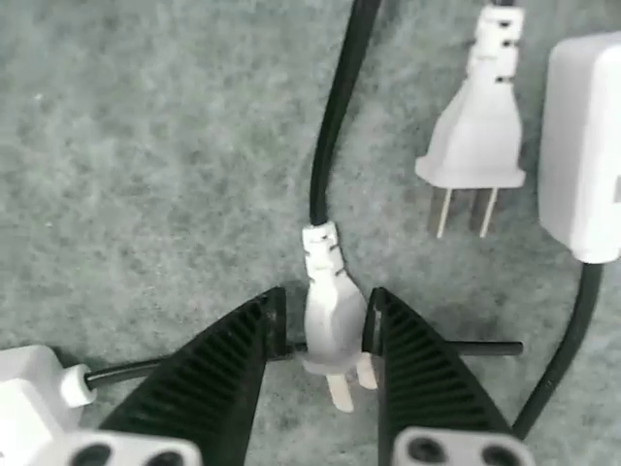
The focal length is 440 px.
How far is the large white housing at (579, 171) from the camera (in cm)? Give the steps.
Physical size: about 5.4 cm
Opposite edges: (579, 37), (579, 259)
Apparent size = 259 - 37 = 222 px
Distance = focal length * physical size / apparent size = 440 * 5.4 / 222 = 10.7 cm
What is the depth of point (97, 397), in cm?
13.4
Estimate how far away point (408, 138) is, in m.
0.11
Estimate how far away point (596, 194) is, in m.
0.10
